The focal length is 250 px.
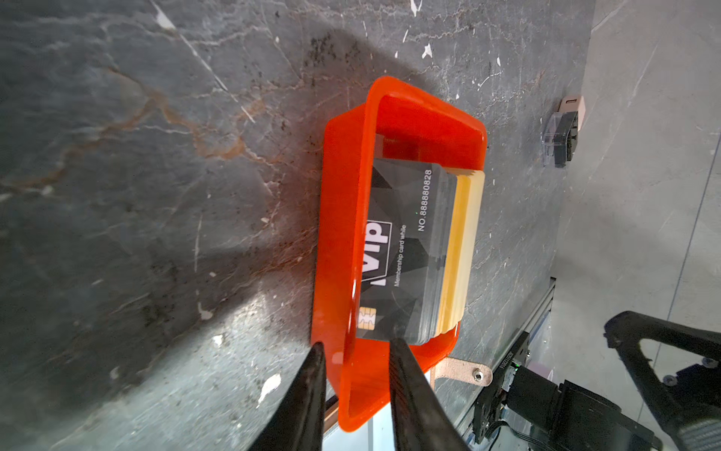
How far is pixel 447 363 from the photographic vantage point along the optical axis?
23.5 centimetres

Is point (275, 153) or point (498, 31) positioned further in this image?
point (498, 31)

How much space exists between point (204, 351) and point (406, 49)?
17.4 cm

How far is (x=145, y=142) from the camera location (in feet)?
0.26

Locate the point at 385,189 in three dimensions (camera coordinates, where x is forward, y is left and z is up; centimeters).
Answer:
(12.0, -1.2, 1.1)

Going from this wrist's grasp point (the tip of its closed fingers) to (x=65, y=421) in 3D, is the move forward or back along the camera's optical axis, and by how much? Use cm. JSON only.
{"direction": "back", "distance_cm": 1.7}

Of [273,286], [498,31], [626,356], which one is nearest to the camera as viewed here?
[273,286]

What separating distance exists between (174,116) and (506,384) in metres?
0.51

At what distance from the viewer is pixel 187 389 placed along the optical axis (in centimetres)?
9.8

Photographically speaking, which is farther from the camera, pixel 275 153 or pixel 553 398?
pixel 553 398

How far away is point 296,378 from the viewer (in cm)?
7.8

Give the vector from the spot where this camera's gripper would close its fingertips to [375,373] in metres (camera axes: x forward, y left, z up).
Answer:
(0.034, -0.009, -0.025)

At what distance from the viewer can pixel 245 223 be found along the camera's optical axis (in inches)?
4.04

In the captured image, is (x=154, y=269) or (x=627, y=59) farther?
(x=627, y=59)

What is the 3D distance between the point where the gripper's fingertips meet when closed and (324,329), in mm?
27

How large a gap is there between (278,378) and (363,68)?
15.2 centimetres

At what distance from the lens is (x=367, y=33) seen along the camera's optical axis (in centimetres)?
12.7

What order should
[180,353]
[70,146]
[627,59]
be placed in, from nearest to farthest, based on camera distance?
1. [70,146]
2. [180,353]
3. [627,59]

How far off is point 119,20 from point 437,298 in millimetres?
158

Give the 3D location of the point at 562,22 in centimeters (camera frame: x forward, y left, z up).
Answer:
(33.5, -27.0, 23.8)

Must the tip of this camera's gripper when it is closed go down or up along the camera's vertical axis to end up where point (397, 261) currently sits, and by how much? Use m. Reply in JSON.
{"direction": "up", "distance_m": 0.029}

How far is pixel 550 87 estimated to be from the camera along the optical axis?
34.1 centimetres

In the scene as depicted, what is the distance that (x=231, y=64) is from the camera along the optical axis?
91 mm

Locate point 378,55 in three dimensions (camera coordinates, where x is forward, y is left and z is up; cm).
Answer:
(13.5, -1.0, 7.9)

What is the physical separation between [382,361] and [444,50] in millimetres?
187

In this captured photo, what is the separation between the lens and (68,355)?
7.5cm

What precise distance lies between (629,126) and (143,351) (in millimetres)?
728
